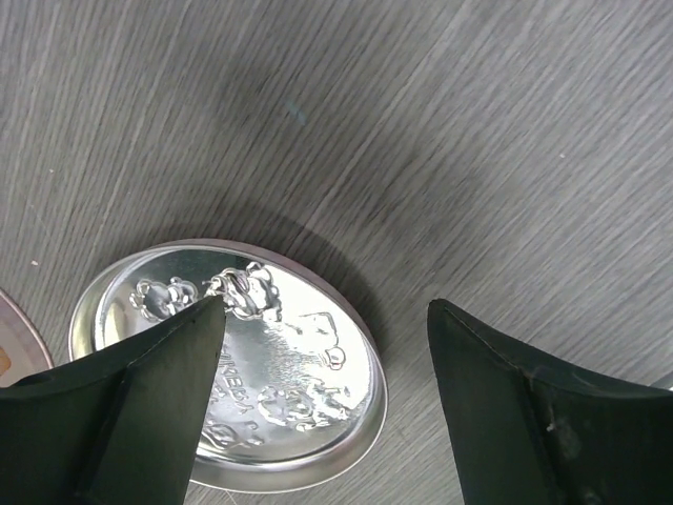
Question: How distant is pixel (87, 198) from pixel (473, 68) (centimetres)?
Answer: Pixel (473, 68) and pixel (87, 198) sit about 14.5 cm from each other.

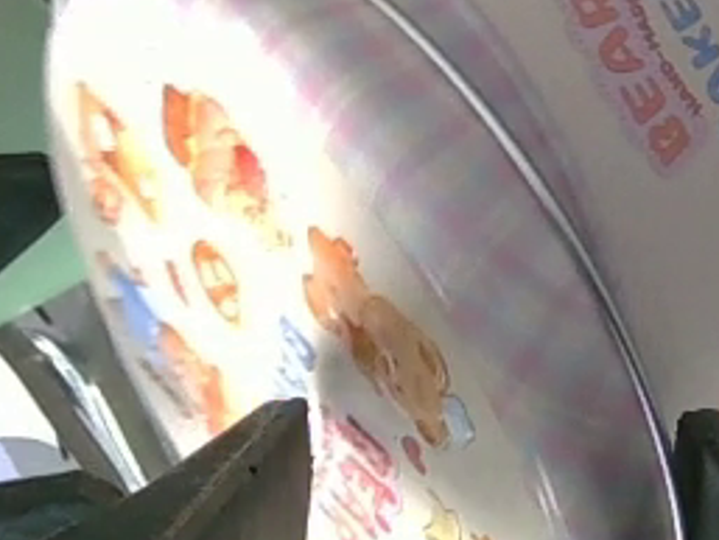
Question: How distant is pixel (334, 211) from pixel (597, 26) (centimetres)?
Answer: Pixel (597, 26) and pixel (334, 211) sit about 4.1 cm from each other.

